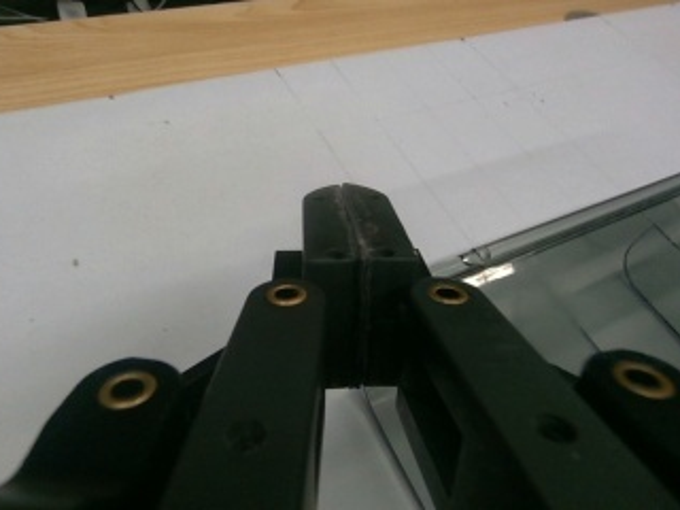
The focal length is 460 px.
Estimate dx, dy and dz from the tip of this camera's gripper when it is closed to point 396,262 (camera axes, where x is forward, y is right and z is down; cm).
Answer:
(-2.2, 1.1, 0.6)

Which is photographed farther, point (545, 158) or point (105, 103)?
point (545, 158)

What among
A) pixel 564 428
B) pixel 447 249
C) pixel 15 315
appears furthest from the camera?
pixel 447 249

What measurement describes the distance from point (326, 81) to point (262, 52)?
39 mm

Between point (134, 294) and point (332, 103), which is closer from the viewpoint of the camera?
point (134, 294)

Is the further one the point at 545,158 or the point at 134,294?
the point at 545,158

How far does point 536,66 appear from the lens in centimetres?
27.0

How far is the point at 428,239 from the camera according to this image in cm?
18.6

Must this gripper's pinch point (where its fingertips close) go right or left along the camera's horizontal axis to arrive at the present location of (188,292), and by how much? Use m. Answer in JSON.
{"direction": "left", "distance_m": 0.051}

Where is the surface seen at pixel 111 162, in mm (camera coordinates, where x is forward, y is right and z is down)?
(181, -92, -37)

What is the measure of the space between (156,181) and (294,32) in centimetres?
13.0

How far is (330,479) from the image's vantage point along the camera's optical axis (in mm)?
130

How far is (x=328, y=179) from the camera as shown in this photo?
0.640 ft

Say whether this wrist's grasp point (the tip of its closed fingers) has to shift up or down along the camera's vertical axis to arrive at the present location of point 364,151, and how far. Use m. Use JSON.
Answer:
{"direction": "up", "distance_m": 0.042}

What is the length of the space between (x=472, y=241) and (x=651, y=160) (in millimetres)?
120

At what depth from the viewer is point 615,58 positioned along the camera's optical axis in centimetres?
28.9

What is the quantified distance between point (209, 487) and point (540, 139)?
234 mm

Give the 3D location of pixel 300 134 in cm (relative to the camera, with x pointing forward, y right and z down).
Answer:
(20.8, -1.8, -5.4)

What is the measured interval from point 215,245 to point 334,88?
11.0 cm

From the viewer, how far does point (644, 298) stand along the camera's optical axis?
192 mm

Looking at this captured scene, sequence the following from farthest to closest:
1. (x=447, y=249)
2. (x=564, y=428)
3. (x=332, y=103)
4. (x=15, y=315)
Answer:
(x=332, y=103) → (x=447, y=249) → (x=15, y=315) → (x=564, y=428)

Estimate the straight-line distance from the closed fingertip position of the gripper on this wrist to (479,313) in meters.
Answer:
0.043

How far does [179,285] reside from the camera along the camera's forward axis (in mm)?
156

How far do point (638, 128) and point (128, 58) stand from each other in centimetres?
26.5

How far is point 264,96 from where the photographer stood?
218mm

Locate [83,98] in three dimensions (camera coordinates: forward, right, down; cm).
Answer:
(19.9, -11.4, -7.0)

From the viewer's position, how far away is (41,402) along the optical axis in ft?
0.419
